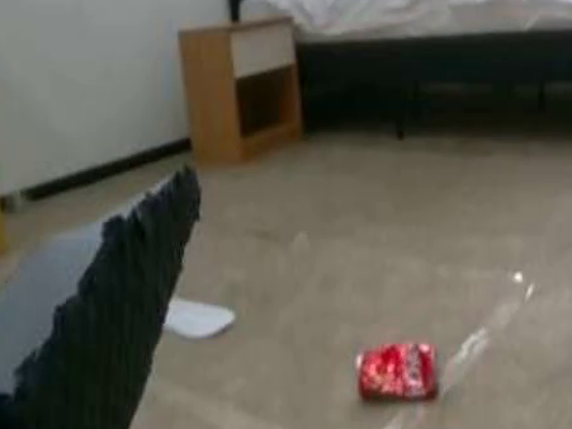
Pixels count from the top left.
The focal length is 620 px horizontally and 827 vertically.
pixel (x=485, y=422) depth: 3 ft
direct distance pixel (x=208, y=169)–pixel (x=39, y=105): 2 ft
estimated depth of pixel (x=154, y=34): 10 ft
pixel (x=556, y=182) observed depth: 6 ft
